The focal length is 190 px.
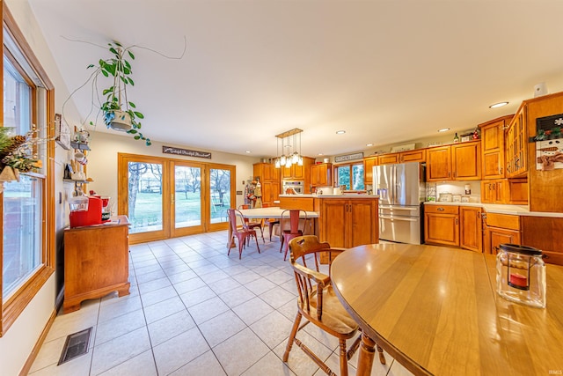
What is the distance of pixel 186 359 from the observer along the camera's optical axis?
1.40 m

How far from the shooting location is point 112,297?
2.21 metres

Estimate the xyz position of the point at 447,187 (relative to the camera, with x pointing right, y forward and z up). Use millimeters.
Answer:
(3672, 4277, 19)

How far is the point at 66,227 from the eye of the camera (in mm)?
2316

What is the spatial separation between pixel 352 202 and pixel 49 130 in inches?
141

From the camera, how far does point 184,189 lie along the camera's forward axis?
16.6 feet

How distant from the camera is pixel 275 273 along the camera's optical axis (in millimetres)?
2816

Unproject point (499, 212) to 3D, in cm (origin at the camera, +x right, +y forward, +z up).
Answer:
(302, 268, -34)

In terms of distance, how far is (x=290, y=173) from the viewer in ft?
21.2

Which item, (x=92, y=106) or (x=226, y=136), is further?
(x=226, y=136)

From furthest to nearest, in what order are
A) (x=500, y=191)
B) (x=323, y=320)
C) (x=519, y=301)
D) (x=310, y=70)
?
(x=500, y=191)
(x=310, y=70)
(x=323, y=320)
(x=519, y=301)

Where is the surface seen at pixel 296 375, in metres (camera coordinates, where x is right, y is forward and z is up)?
(0.10, 1.28, -1.24)

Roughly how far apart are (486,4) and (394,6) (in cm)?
59

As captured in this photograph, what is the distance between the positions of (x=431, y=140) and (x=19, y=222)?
20.4 feet

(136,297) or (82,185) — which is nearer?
(136,297)

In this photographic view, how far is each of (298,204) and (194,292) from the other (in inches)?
92.1

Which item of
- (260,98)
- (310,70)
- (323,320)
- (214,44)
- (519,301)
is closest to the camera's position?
(519,301)

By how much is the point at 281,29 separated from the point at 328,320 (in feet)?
6.69

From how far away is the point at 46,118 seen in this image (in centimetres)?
166

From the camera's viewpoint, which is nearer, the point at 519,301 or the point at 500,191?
the point at 519,301

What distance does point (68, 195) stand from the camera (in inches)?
94.7

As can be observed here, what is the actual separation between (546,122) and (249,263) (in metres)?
4.06

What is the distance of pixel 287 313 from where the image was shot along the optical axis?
1.91m
